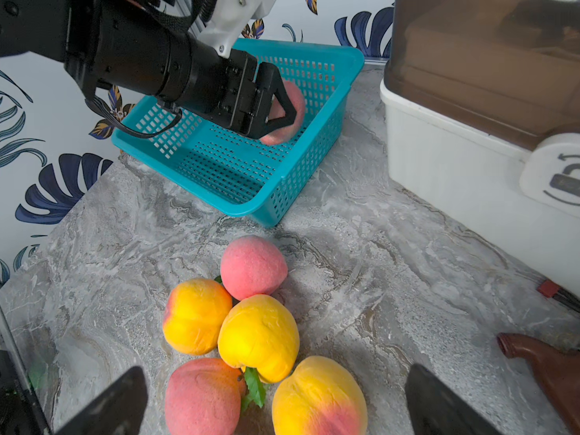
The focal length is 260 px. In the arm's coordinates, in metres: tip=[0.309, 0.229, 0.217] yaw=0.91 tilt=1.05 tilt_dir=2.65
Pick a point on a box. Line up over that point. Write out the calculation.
Box: at (465, 171)
Spot straight below the gripper: (330, 396)
Offset right in the image ~ 0.138 m
Offset up in the image ~ 0.158 m
Image right, in the arm's axes = (cos(yaw), sin(yaw)) = (cos(0.91), sin(0.91)) = (0.614, 0.790)
Image up, in the arm's axes = (-sin(yaw), cos(yaw)) = (-0.790, 0.614)
Move = offset right * image right + offset up * image up = 0.138 * (0.614, 0.790) + 0.158 * (-0.790, 0.614) = (-0.040, 0.206) m
Goal = tip + move = (0.309, 0.229) + (-0.040, 0.206) = (0.269, 0.435) m
Distance to move = sqrt((-0.040)**2 + 0.206**2) = 0.210 m
Lined up before the move (within 0.02 m)? 0.210 >= 0.02, so no
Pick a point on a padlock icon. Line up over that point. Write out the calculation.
Padlock icon: at (577, 184)
Spot straight below the gripper: (330, 396)
Offset right in the image ~ 0.166 m
Offset up in the image ~ 0.099 m
Image right, in the arm's axes = (cos(yaw), sin(yaw)) = (cos(0.91), sin(0.91)) = (0.614, 0.790)
Image up, in the arm's axes = (-sin(yaw), cos(yaw)) = (-0.790, 0.614)
Move = offset right * image right + offset up * image up = 0.166 * (0.614, 0.790) + 0.099 * (-0.790, 0.614) = (0.024, 0.192) m
Goal = tip + move = (0.309, 0.229) + (0.024, 0.192) = (0.333, 0.421) m
Distance to move = sqrt(0.024**2 + 0.192**2) = 0.193 m
Lined up before the move (within 0.02 m)? 0.193 >= 0.02, so no
